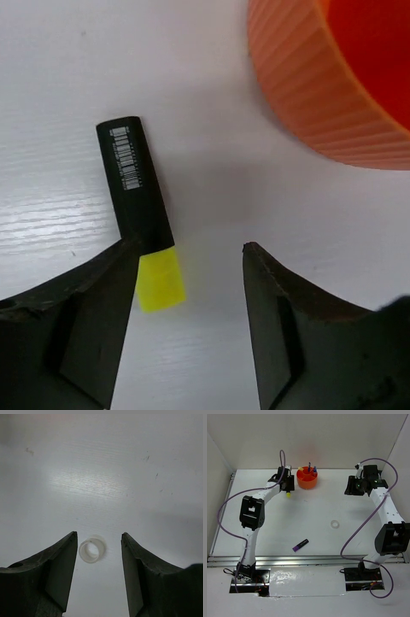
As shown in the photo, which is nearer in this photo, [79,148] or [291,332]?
[291,332]

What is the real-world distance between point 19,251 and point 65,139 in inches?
2.66

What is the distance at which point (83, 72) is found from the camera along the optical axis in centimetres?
18.0

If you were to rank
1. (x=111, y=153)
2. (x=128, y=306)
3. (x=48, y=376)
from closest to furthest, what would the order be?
(x=48, y=376) < (x=128, y=306) < (x=111, y=153)

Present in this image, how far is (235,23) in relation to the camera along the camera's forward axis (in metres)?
0.189

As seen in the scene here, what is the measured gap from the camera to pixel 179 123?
19.0cm

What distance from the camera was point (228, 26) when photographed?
0.188 metres

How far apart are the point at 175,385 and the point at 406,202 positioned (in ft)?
0.607

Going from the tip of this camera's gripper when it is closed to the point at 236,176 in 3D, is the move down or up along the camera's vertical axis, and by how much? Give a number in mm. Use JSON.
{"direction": "up", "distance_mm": 35}

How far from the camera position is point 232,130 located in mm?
194

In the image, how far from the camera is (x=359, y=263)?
212mm

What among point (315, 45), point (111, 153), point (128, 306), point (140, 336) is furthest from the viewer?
point (140, 336)

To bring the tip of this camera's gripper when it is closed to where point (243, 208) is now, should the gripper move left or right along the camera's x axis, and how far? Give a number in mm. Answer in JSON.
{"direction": "right", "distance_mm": 30}

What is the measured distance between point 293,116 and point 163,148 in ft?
0.240

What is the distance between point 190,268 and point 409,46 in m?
0.148

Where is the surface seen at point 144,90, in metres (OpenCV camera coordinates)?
(-0.033, -0.063, 0.185)

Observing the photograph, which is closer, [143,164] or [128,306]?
[128,306]

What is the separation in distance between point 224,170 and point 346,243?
3.55 inches

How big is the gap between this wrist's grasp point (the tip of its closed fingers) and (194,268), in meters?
0.053

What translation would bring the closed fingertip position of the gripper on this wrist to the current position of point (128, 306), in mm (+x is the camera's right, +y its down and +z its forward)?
(-23, 22, -16)

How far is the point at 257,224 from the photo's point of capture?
20.1cm

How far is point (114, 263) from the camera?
0.369ft

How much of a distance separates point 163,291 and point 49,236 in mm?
70

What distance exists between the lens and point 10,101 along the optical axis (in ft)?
0.579

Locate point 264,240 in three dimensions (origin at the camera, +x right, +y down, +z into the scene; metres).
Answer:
(0.036, 0.021, 0.202)

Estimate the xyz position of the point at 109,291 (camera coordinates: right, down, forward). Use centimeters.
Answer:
(-3.0, 2.8, 10.6)

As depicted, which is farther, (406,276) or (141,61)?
(406,276)
